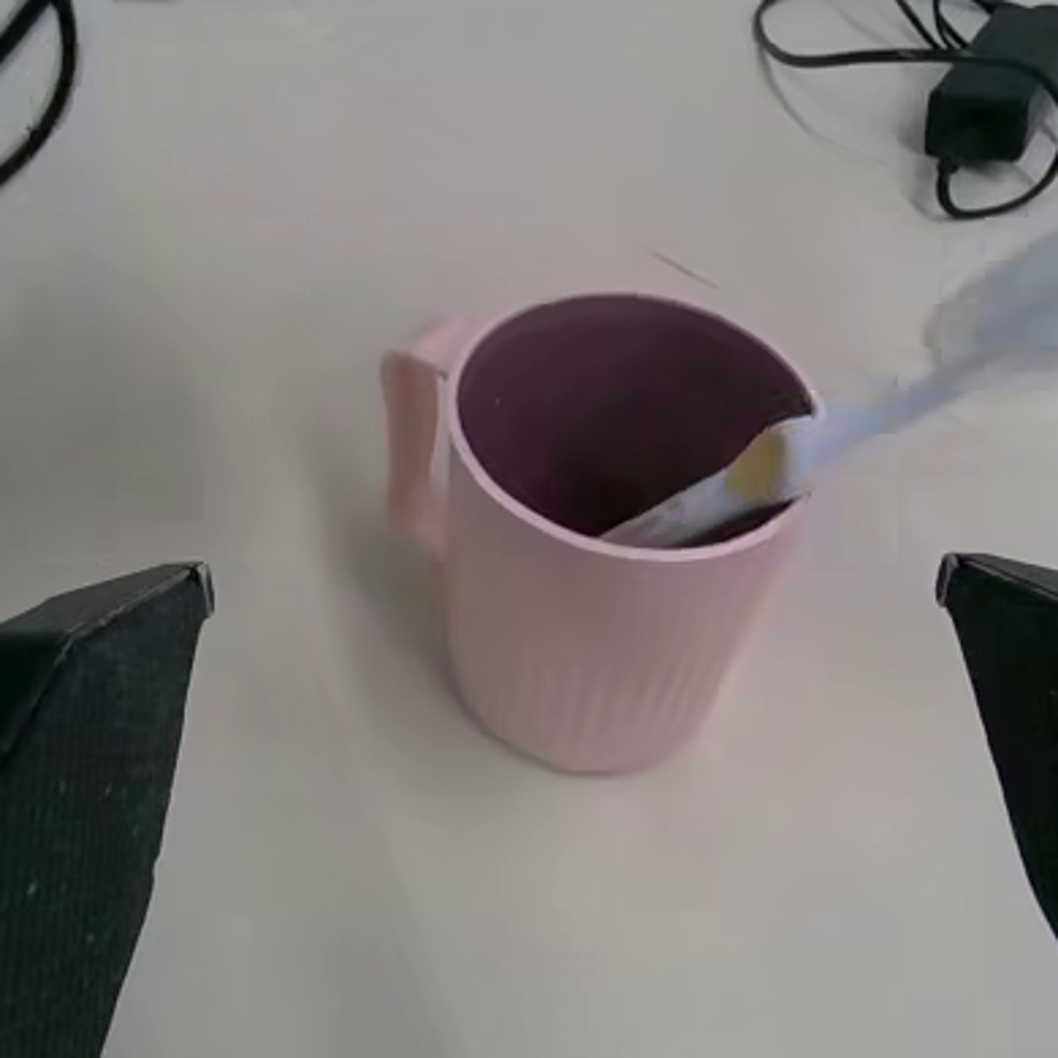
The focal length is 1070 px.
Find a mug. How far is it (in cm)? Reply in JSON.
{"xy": [584, 682], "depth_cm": 23.6}
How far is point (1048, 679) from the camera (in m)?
0.085
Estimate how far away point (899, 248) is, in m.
0.458
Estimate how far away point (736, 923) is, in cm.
25.6
